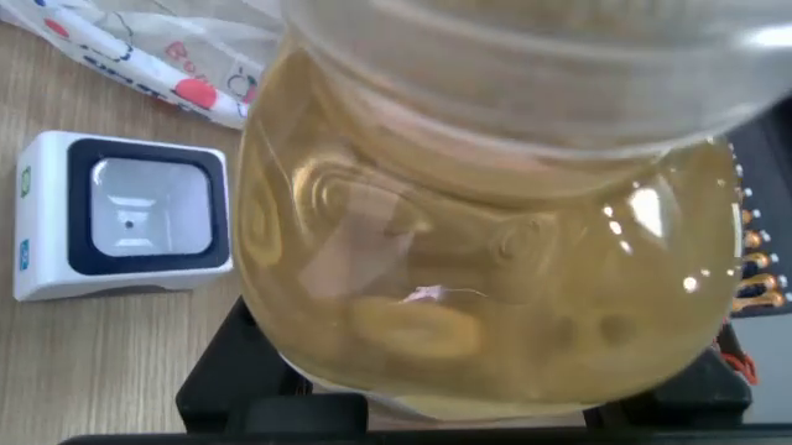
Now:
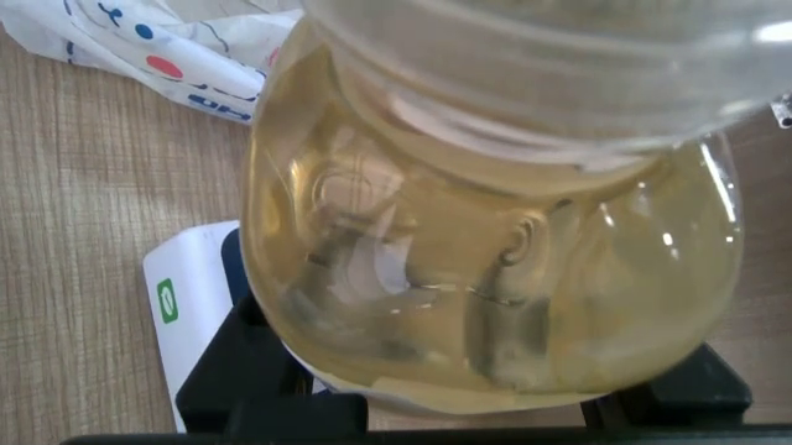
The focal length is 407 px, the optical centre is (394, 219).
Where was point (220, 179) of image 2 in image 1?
[103, 123]
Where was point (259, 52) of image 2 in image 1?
[159, 41]
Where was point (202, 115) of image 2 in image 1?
[98, 76]
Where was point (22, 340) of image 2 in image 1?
out of view
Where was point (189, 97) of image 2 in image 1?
[84, 58]
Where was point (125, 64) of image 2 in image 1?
[31, 23]
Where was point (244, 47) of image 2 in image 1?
[146, 35]
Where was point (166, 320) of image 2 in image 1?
[22, 196]
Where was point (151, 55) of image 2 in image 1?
[46, 18]
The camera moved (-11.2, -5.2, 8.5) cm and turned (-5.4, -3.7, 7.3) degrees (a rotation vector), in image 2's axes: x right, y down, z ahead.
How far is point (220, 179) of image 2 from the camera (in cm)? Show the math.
In image 1: (103, 123)
Lens distortion: small
Corrected for the turn = (103, 123) rotated by (5.4, 3.7, -7.3) degrees = (123, 123)
Disparity in x = 123 - 220 = -97 px
Pixels from centre = 123 - 394 = -271 px
Depth = (focal length * move right - pixels from centre * move ahead) / disparity = (407 * (-11.2) - (-271) * 8.5) / (-97) = (-4558.4 - (-2303.5)) / (-97) = -2254.9 / (-97) = 23.2 cm
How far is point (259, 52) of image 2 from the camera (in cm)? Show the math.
In image 1: (159, 41)
Lens distortion: small
Corrected for the turn = (159, 41) rotated by (5.4, 3.7, -7.3) degrees = (161, 32)
Disparity in x = 161 - 259 = -98 px
Pixels from centre = 161 - 394 = -233 px
Depth = (focal length * move right - pixels from centre * move ahead) / disparity = (407 * (-11.2) - (-233) * 8.5) / (-98) = (-4558.4 - (-1980.5)) / (-98) = -2577.9 / (-98) = 26.3 cm
